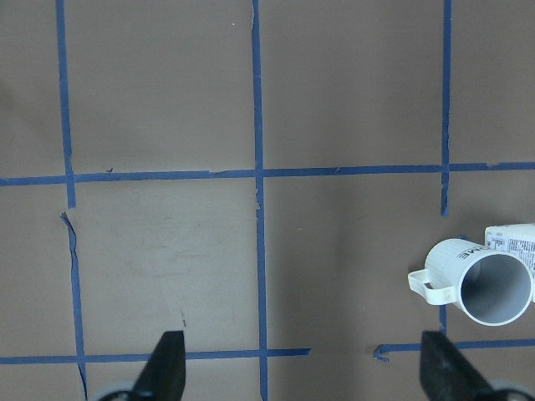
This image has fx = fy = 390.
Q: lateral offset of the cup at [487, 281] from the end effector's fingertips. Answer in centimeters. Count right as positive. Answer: 26.1
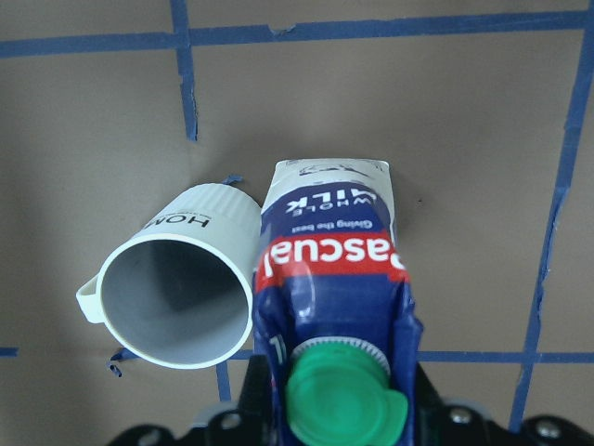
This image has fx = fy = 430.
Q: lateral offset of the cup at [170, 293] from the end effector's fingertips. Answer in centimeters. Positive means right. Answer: -9.5
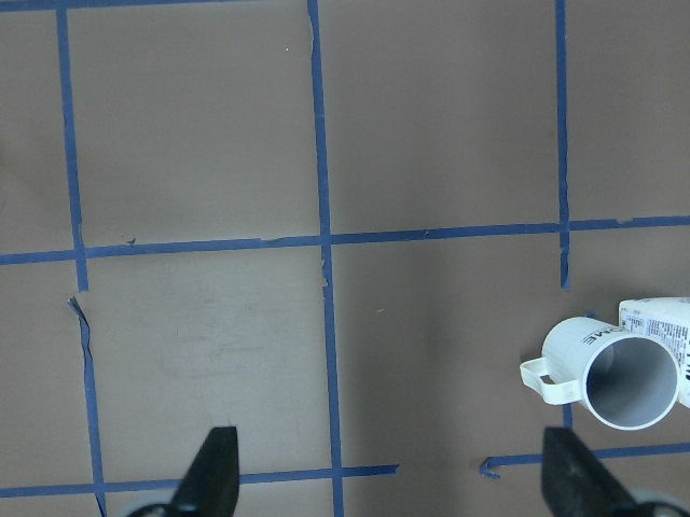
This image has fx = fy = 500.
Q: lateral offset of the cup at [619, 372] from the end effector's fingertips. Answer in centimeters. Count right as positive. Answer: 25.6
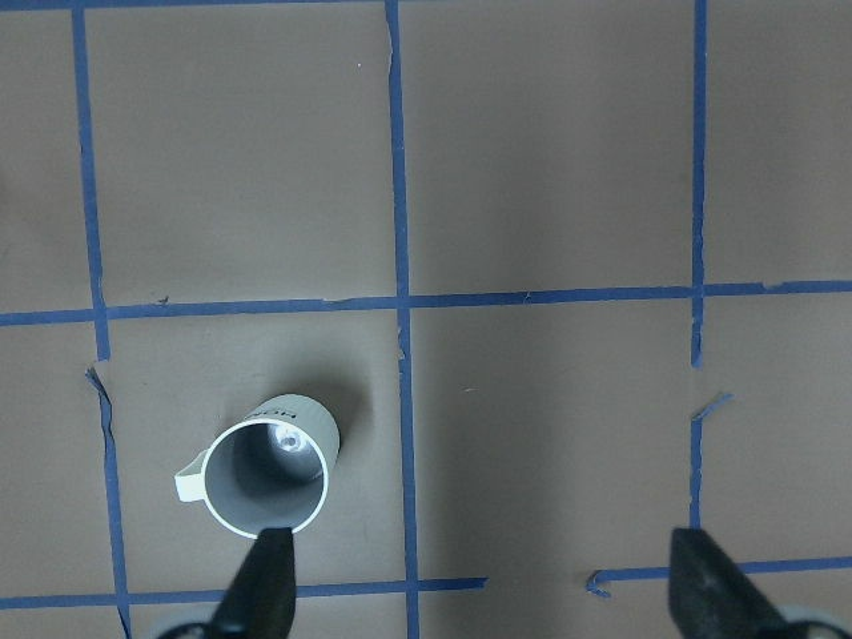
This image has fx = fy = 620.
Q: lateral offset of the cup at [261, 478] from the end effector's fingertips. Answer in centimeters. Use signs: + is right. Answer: -14.9
